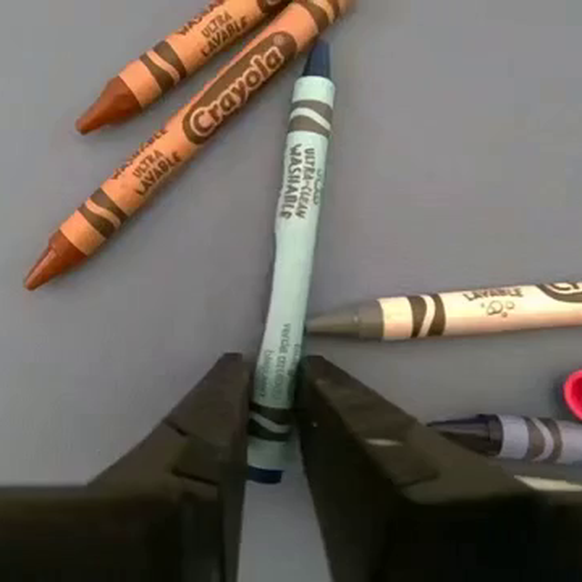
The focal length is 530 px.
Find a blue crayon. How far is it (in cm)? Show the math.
Location: (290, 227)
Opposite edges: (263, 482), (318, 43)
Apparent span = sqrt((318 - 263)^2 + (482 - 43)^2) = 442 px
Physical span ≈ 8.4 cm
Depth = focal length * physical span / apparent span = 530 * 8.4 / 442 = 10.1 cm
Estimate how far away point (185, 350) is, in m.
0.103
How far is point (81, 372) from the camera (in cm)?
10.3
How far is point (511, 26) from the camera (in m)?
0.104
